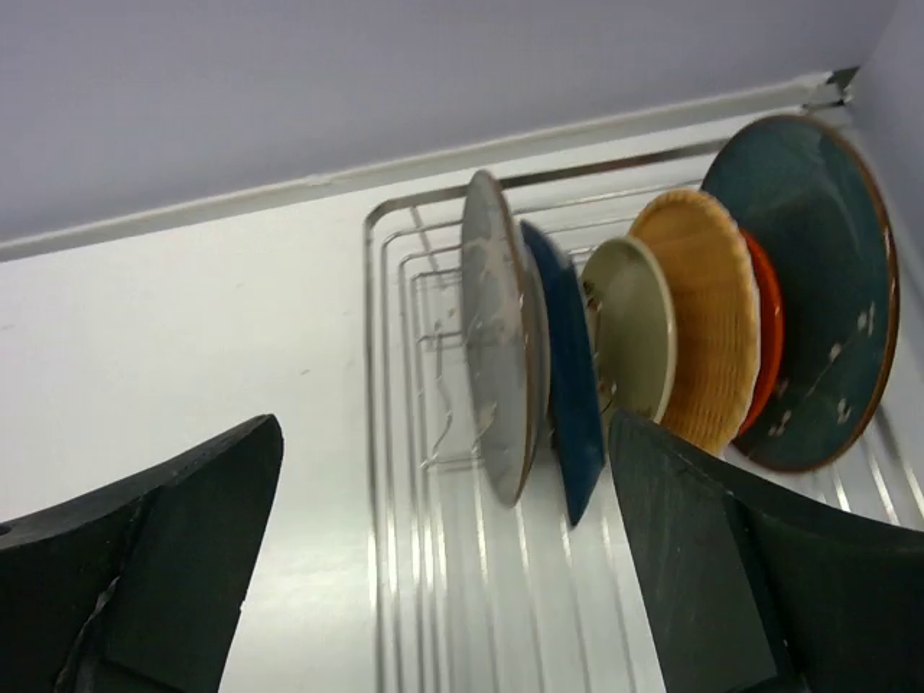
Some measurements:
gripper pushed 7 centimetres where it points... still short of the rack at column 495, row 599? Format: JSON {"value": false}
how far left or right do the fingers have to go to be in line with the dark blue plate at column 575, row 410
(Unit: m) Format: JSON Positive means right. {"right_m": 0.074}
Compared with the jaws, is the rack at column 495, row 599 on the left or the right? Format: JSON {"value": "right"}
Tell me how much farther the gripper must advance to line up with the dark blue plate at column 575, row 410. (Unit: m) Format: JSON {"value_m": 0.116}
